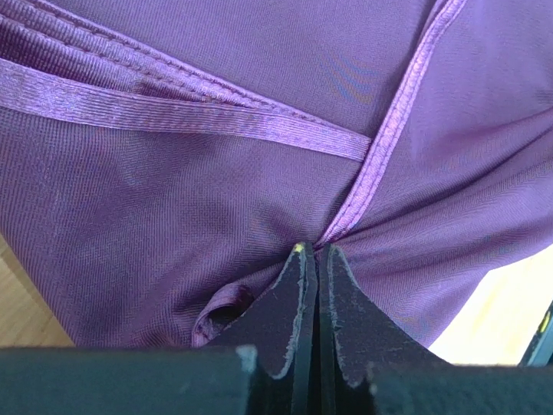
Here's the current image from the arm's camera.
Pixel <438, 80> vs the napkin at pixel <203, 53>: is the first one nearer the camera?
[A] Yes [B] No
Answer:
B
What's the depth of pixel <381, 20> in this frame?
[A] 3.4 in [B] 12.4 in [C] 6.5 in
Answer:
C
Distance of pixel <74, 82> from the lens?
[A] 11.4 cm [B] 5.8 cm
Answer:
A
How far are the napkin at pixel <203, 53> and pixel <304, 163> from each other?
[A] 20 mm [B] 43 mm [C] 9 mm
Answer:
B
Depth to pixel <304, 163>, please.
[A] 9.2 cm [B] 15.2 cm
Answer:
B
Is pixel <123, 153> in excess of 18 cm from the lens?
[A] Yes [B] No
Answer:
B
